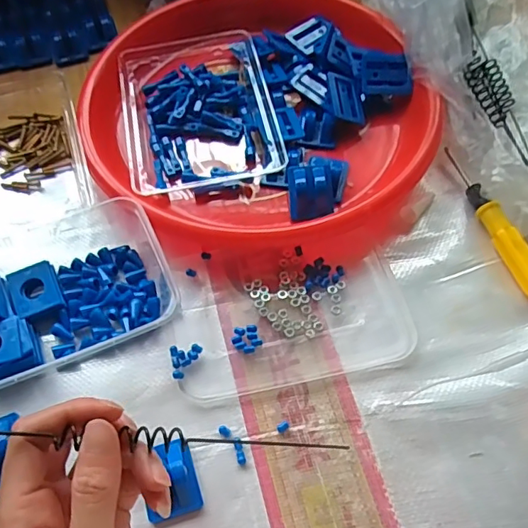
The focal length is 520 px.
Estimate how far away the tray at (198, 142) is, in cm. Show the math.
Endpoints: (122, 117), (278, 117)
Physical span ~ 13.5 cm
Span in the image = 278 - 122 = 156 px
Distance from the camera = focal length * physical span / span in the image = 520 * 13.5 / 156 = 45.0 cm
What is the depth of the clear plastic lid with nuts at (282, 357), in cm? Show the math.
Endpoints: (171, 368), (411, 314)
Physical span ~ 17.7 cm
Span in the image = sqrt((411 - 171)**2 + (368 - 314)**2) = 246 px
Distance from the camera = focal length * physical span / span in the image = 520 * 17.7 / 246 = 37.4 cm
